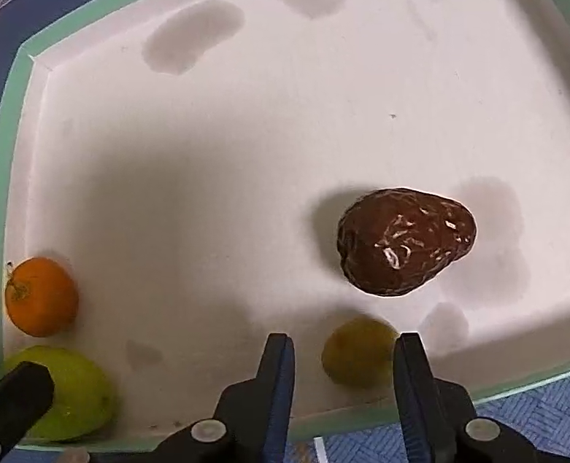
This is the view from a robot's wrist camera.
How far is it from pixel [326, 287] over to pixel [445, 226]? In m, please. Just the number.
0.050
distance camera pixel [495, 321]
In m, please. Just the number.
0.140
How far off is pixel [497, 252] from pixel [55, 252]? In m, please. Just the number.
0.202
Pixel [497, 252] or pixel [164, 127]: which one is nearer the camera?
pixel [497, 252]
